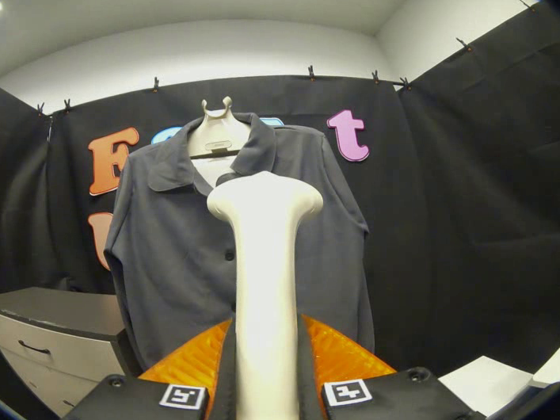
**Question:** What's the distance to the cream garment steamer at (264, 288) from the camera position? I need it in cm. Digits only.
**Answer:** 12

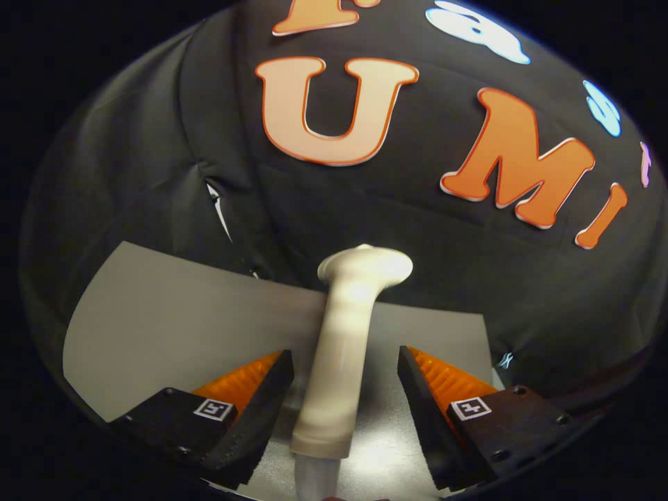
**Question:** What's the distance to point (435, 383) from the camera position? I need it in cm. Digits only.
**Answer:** 9

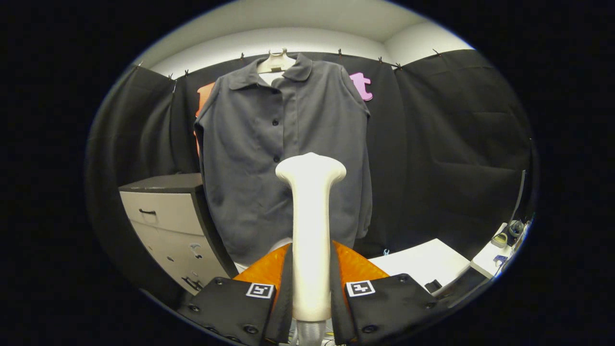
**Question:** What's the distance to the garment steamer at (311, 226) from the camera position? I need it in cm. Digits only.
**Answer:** 13

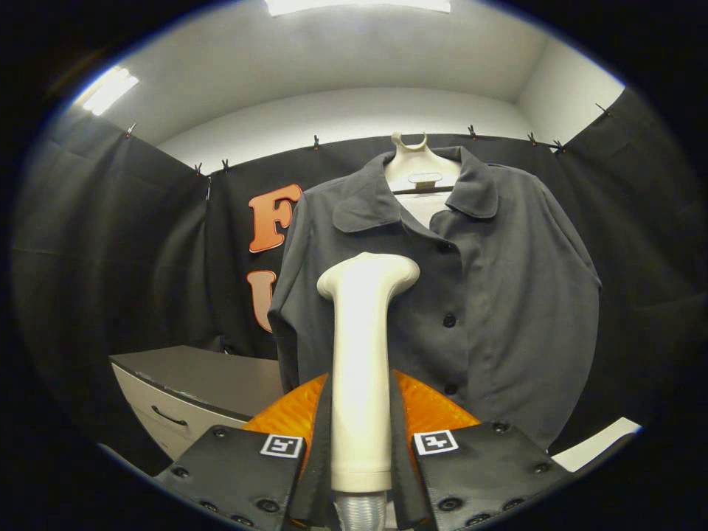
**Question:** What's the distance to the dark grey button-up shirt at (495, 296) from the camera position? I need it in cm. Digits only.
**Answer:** 25

